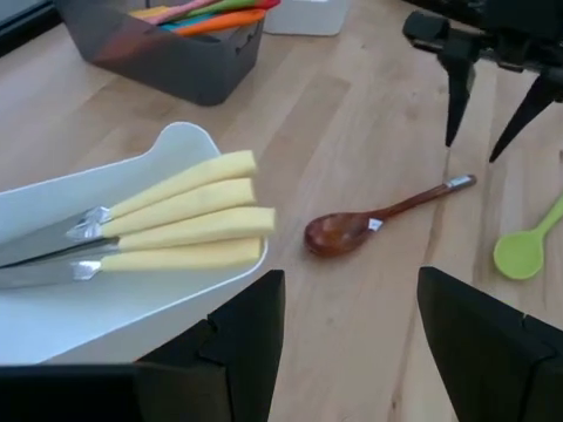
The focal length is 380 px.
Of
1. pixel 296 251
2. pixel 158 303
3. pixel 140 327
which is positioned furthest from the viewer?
pixel 296 251

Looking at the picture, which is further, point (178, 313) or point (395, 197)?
point (395, 197)

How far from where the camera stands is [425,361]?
28.0 cm

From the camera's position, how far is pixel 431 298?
9.2cm

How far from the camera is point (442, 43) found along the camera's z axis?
1.015ft

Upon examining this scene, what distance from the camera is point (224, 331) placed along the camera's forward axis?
0.070 meters

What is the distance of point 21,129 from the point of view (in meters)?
0.374

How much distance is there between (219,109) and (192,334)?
38.1 cm

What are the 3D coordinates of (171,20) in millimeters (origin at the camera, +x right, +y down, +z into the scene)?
(-123, -216, 441)

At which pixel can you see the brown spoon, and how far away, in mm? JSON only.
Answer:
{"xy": [381, 220], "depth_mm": 348}

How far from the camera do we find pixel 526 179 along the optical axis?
16.32 inches

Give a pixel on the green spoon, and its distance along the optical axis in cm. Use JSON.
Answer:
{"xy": [534, 236], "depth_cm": 35.2}

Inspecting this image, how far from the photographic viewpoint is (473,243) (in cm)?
35.3

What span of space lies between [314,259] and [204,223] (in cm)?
11.7

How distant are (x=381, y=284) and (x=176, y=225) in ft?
0.569

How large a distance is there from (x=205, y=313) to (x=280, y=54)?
0.373m

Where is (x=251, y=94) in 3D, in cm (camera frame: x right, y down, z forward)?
(-3.4, -13.5, 44.4)

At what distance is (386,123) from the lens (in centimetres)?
44.2

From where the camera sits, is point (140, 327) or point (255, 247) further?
point (255, 247)
